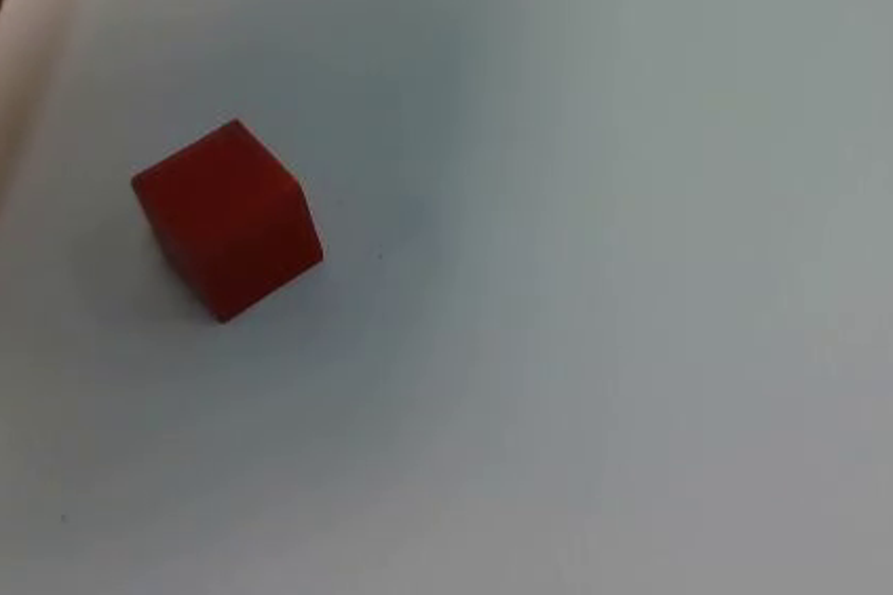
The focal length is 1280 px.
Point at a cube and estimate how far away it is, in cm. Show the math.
Location: (229, 214)
Edge pixels: (189, 147), (271, 290)
Size in pixels = sqrt((271 - 189)^2 + (290 - 147)^2) = 165 px
True size: about 6.6 cm
Depth = focal length * true size / size in pixels = 1280 * 6.6 / 165 = 51.2 cm
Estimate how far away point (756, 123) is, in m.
0.58
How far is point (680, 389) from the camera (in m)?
0.49
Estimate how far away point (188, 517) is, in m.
0.46
